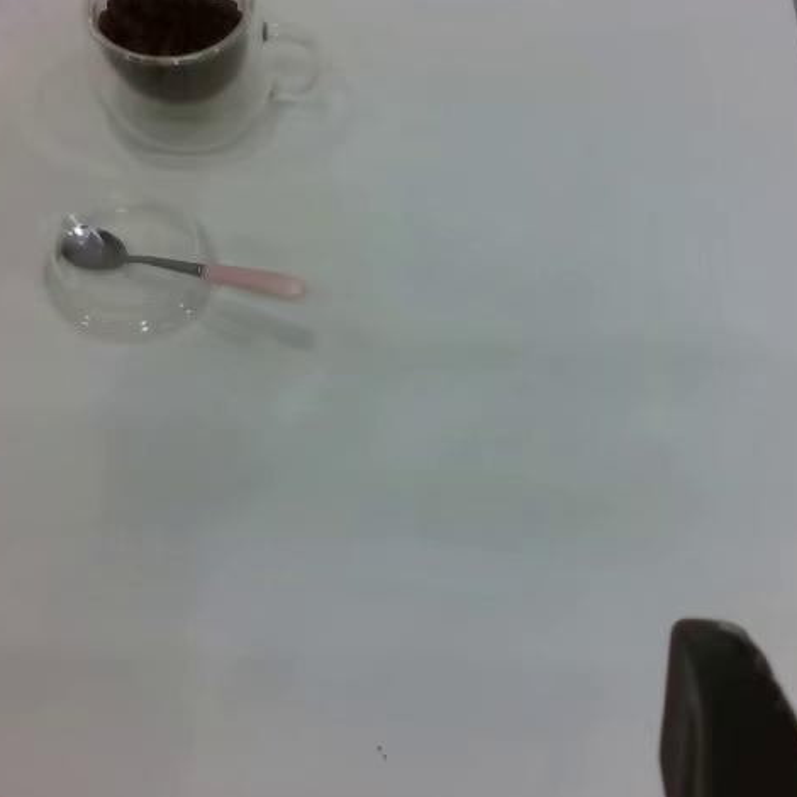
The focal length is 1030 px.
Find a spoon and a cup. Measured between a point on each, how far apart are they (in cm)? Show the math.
Spoon: at (95, 250), depth: about 55.3 cm
Cup: at (185, 104), depth: about 56.4 cm
Gap across the image: about 9.3 cm
Depth gap = 56.4 - 55.3 = 1.1 cm
Straight-line distance = sqrt(gap across the image^2 + depth gap^2) = sqrt(9.3^2 + 1.1^2) = 9.4 cm
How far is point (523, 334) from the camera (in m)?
0.547
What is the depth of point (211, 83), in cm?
55.5
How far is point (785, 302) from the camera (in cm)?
56.5
